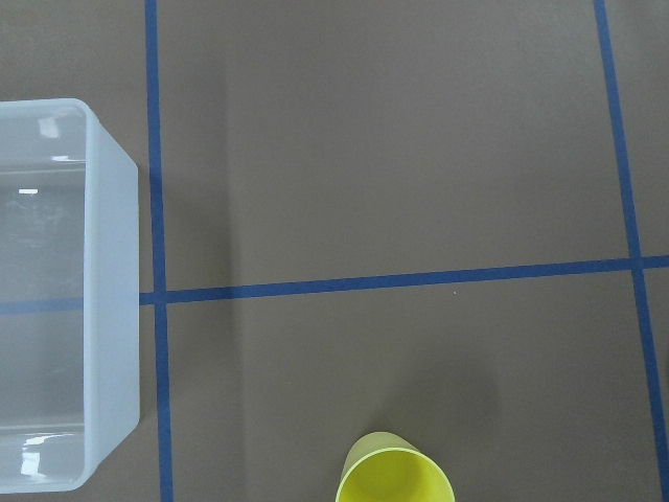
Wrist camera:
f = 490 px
**Depth reading at the box @ x=63, y=294?**
Approx. 39.4 cm.

**How far is the surface at x=18, y=217 to the surface at x=15, y=379?**
Approx. 13.1 cm.

**Find the distance between the surface at x=227, y=137 and the camera.**
Approx. 41.2 cm.

**Give me the direct distance from the box @ x=63, y=294 to the surface at x=55, y=174.**
Approx. 10.0 cm.

**How far back from the lens is the cup @ x=396, y=476?**
Approx. 38.5 cm.

**Estimate depth: the surface at x=55, y=174.**
Approx. 40.2 cm.

**50 cm: is the surface at x=18, y=217 farther than that from the camera? True or false?**
False.

